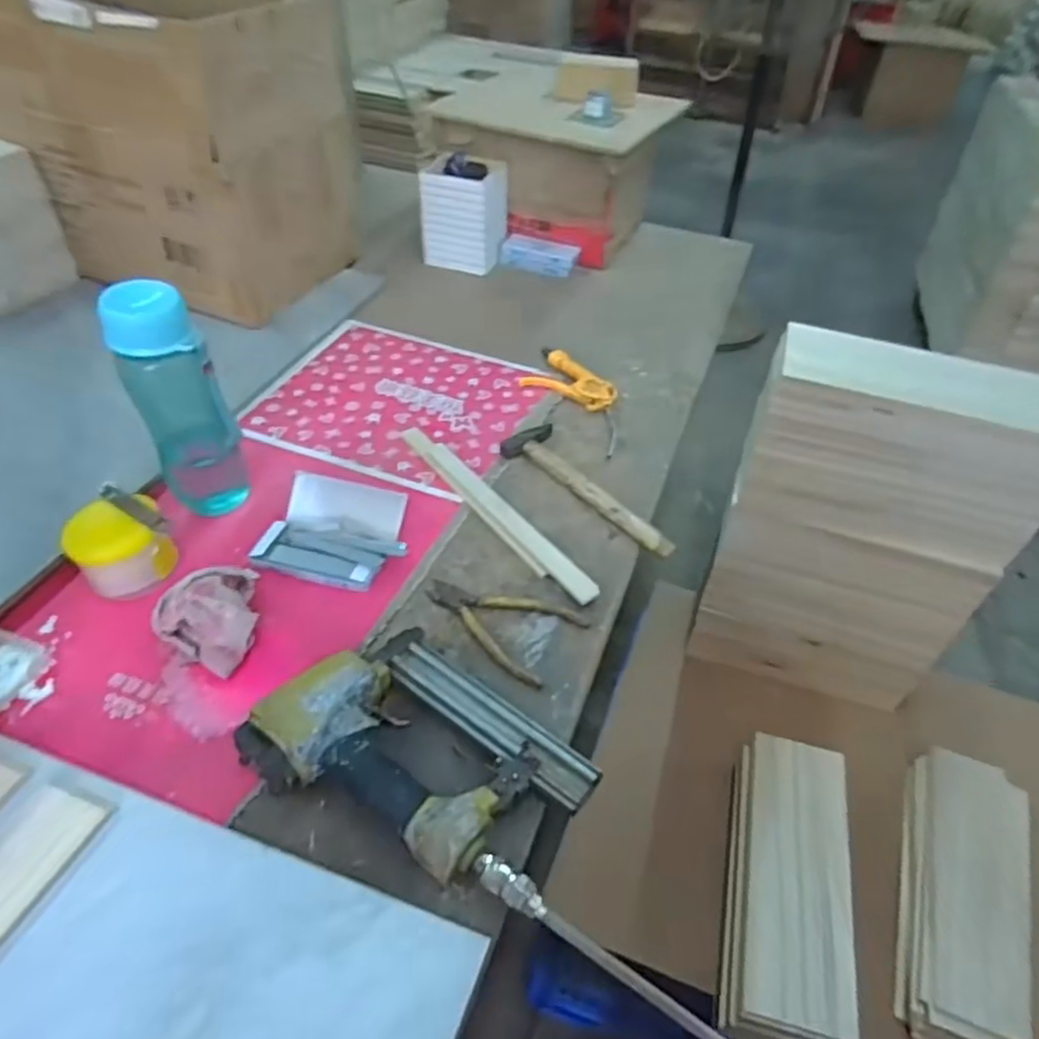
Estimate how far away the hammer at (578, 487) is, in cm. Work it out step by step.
Edges: (503, 440), (674, 550)
Physical span across the line of sight ≈ 22.5 cm
Span in the image = √((674 - 503)² + (550 - 440)²) = 203 px
Focal length ≈ 700 px
Depth = focal length · physical span / span in the image = 700 · 22.5 / 203 = 77.6 cm
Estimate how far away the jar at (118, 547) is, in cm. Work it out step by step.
Edges: (85, 504), (153, 586)
Physical span across the line of sight ≈ 9.9 cm
Span in the image = √((153 - 85)² + (586 - 504)²) = 107 px
Depth = focal length · physical span / span in the image = 700 · 9.9 / 107 = 64.8 cm
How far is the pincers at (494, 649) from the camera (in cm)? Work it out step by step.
Edges: (427, 593), (543, 684)
Physical span across the line of sight ≈ 13.5 cm
Span in the image = √((543 - 427)² + (684 - 593)²) = 147 px
Depth = focal length · physical span / span in the image = 700 · 13.5 / 147 = 64.3 cm
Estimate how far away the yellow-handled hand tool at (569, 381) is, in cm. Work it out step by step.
Edges: (522, 376), (611, 407)
Physical span across the line of sight ≈ 12.6 cm
Span in the image = √((611 - 522)² + (407 - 376)²) = 94 px
Depth = focal length · physical span / span in the image = 700 · 12.6 / 94 = 93.8 cm
